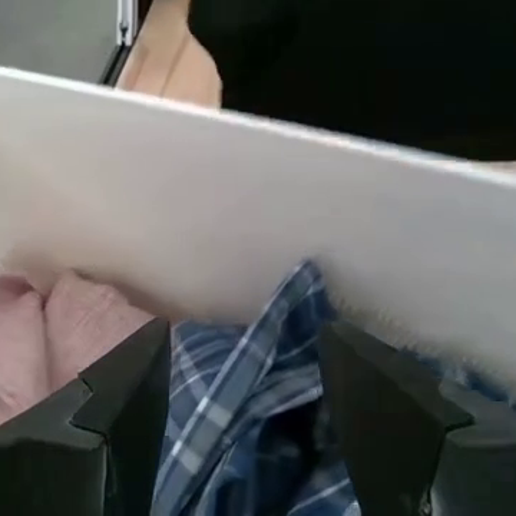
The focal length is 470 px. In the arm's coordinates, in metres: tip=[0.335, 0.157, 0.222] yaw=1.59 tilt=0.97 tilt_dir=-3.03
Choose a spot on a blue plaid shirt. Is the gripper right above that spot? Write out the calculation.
Blue plaid shirt: pixel (267, 357)
Where the gripper would land: (254, 428)
Error right in the image ≈ 0.006 m
Error up in the image ≈ 0.024 m
Image right, in the arm's axes = (cos(yaw), sin(yaw)) = (cos(1.59), sin(1.59)) = (-0.019, 1.000)
Image up, in the arm's axes = (-sin(yaw), cos(yaw)) = (-1.000, -0.019)
Move = error right * image right + error up * image up = 0.006 * (-0.019, 1.000) + 0.024 * (-1.000, -0.019) = (-0.024, 0.006) m
Target = tip + move = (0.335, 0.157) + (-0.024, 0.006) = (0.311, 0.163) m
Length of the move = sqrt((-0.024)^2 + 0.006^2) = 0.025 m
Lined up (within 0.02 m)? 0.025 >= 0.02, so no
